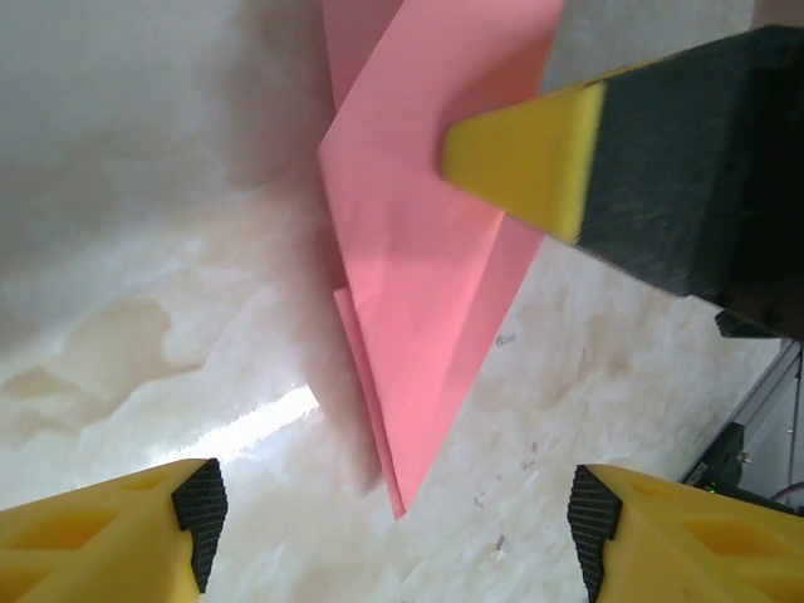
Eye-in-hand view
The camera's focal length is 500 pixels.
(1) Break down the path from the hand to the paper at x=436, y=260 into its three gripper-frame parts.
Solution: Move the gripper 1.1 cm right, 2.3 cm up and 6.0 cm forward.
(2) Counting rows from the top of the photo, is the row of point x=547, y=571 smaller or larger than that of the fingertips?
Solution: The row number is larger for point x=547, y=571.
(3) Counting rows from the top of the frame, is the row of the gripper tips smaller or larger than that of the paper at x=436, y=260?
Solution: The row number is larger for the gripper tips.
